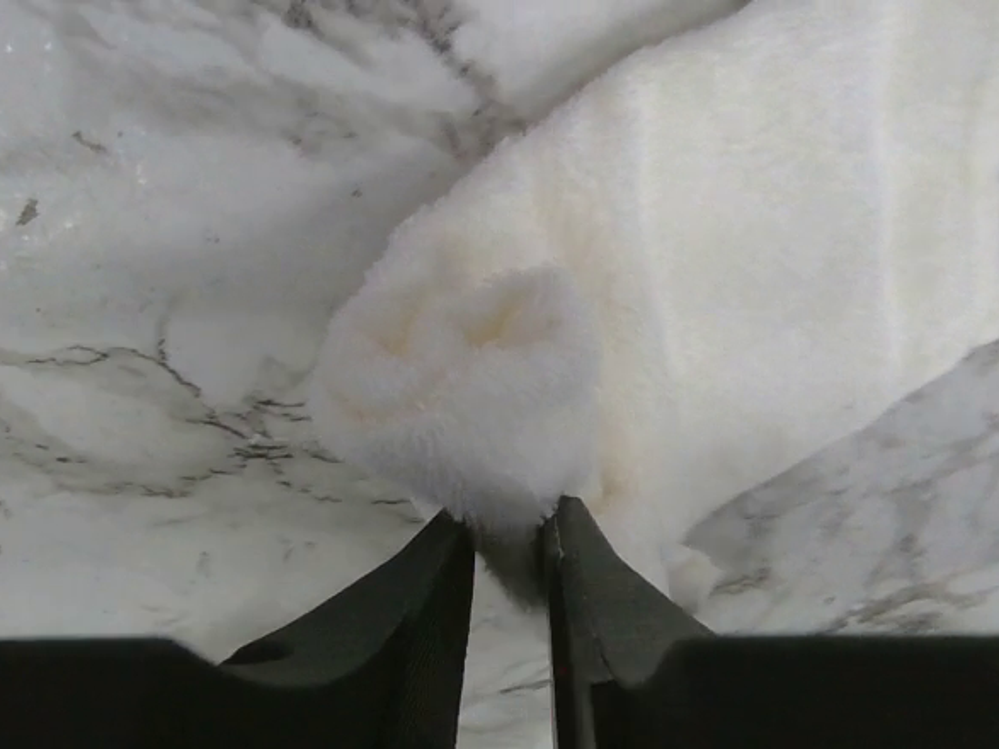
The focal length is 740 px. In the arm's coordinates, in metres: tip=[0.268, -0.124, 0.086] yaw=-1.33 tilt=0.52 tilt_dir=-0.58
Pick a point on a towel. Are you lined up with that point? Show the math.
Towel: pixel (702, 271)
Where the gripper would land: (510, 509)
Offset right in the image ≈ 0.080 m
Offset up in the image ≈ 0.021 m
Image right, in the arm's axes = (cos(yaw), sin(yaw)) = (cos(-1.33), sin(-1.33)) = (0.238, -0.971)
Image up, in the arm's axes = (-sin(yaw), cos(yaw)) = (0.971, 0.238)
Move = offset right × image right + offset up × image up = 0.080 × (0.238, -0.971) + 0.021 × (0.971, 0.238) = (0.039, -0.073) m
Goal = tip + move = (0.268, -0.124) + (0.039, -0.073) = (0.307, -0.197) m
Length of the move = √(0.039² + (-0.073)²) = 0.083 m
Lined up (within 0.02 m)? 0.083 ≥ 0.02, so no
